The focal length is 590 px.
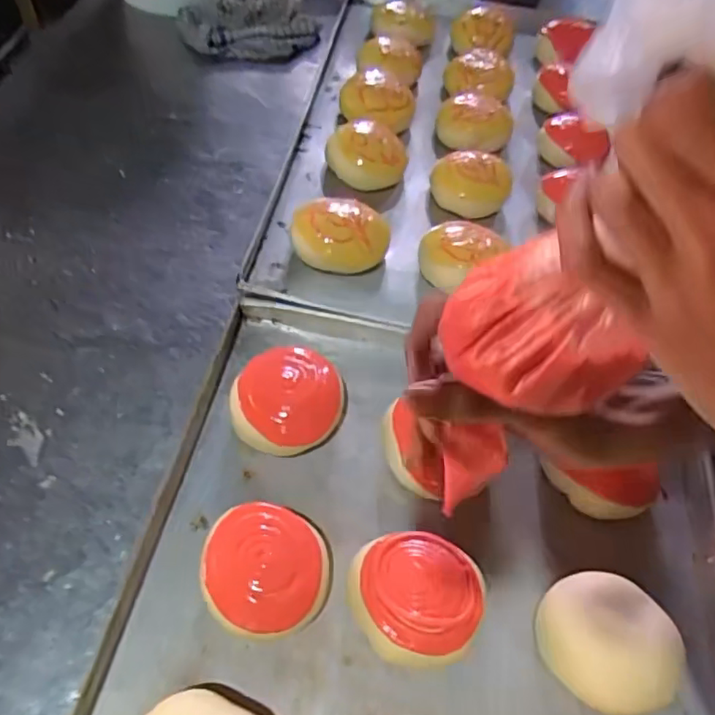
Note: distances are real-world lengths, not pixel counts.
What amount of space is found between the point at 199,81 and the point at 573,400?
73.8 centimetres

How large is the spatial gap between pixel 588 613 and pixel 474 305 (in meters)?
0.284

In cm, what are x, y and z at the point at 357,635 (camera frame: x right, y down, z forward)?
(0.0, 20.5, 43.1)

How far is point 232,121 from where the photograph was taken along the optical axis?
2.436 feet

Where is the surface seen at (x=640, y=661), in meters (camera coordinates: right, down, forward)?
(0.189, 0.203, 0.391)

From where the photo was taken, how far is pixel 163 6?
858mm

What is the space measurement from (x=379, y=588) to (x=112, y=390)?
301 mm

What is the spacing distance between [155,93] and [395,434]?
1.939 ft

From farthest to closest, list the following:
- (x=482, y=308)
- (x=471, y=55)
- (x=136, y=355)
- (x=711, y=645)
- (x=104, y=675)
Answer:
(x=471, y=55), (x=136, y=355), (x=711, y=645), (x=104, y=675), (x=482, y=308)

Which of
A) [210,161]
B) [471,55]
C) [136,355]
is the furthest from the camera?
[471,55]

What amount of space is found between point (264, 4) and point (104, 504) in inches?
28.89

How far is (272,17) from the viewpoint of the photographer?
0.844 meters

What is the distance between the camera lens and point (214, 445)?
0.504m

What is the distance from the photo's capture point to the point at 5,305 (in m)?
0.575

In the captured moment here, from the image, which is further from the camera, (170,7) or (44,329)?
(170,7)

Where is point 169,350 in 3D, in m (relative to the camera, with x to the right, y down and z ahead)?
(-0.179, -0.007, 0.556)

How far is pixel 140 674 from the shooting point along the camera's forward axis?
1.327 ft

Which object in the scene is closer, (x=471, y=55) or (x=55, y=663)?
(x=55, y=663)

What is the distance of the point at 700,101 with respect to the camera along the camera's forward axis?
0.147 meters

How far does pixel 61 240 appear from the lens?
619 millimetres

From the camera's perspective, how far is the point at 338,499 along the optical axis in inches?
19.11

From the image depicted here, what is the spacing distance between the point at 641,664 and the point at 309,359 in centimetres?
33.1

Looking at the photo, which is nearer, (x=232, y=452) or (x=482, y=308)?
(x=482, y=308)
